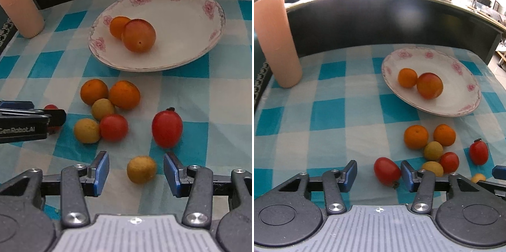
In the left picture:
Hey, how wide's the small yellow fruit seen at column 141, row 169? 2.7 cm.
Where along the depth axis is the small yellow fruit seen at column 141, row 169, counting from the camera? 17.4 cm.
